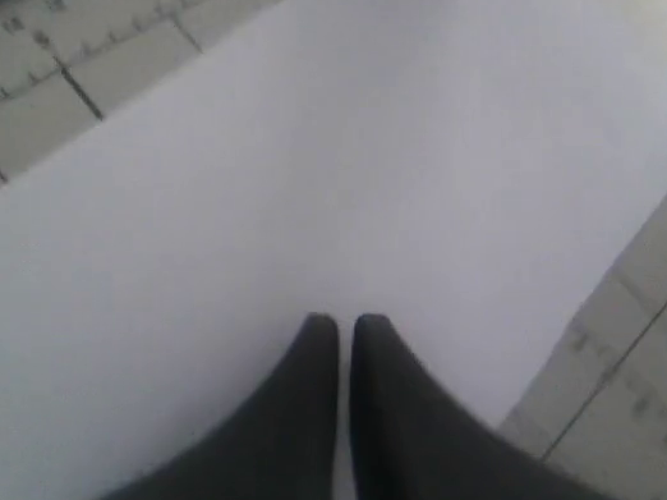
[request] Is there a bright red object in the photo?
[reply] No, nothing bright red is in view.
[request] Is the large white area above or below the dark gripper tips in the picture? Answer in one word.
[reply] Above
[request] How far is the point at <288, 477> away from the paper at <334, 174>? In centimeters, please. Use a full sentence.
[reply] A straight line from the point at <288, 477> to the paper at <334, 174> would be 9.6cm long.
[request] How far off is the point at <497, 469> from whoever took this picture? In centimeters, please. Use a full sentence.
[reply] The image puts the point at <497, 469> at a depth of 6.8cm.
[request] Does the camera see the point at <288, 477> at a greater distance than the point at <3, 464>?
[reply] no
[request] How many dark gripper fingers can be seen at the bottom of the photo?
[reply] Two dark gripper fingers can be seen.
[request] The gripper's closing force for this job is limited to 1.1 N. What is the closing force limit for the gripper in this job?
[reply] The closing force limit is 1.1 N.
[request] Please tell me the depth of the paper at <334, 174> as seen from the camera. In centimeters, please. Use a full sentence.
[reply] The camera's distance to the paper at <334, 174> comes out to 15.1cm.
